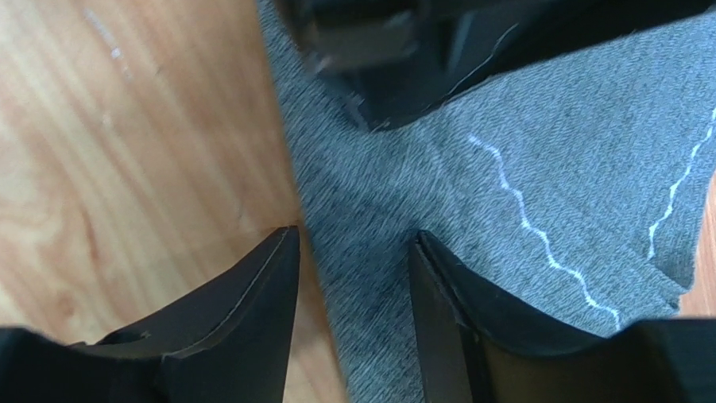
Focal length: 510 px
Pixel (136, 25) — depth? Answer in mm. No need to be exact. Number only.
123
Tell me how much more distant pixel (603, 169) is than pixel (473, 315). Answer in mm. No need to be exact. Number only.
129
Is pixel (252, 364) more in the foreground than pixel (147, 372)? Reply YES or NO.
NO.
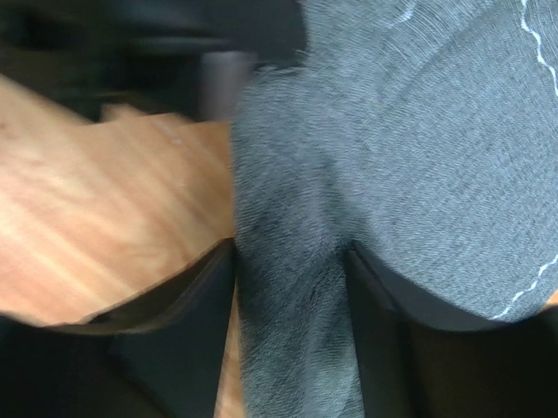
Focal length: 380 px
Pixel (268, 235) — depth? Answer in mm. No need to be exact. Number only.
146
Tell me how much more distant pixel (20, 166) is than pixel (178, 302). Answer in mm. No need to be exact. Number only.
42
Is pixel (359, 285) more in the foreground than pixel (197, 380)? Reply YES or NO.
NO.
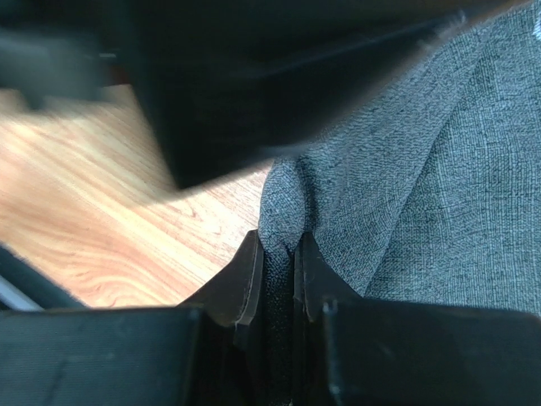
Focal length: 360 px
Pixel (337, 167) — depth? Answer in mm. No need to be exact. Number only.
145
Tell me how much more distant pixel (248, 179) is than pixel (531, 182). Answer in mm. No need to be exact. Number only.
36
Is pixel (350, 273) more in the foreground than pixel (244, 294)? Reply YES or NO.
NO.
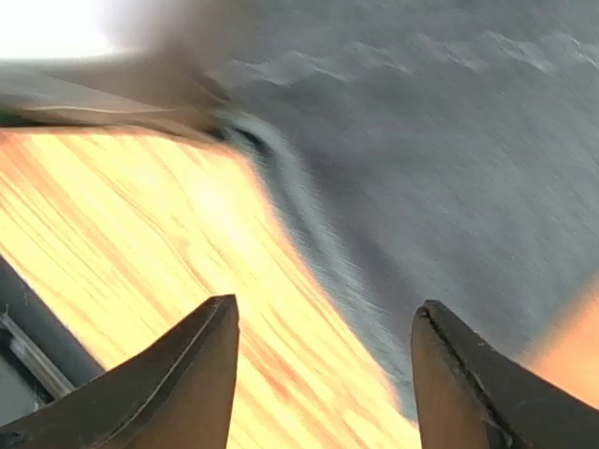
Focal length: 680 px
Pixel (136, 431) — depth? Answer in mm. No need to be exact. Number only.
78
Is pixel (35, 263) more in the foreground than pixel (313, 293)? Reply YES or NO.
NO.
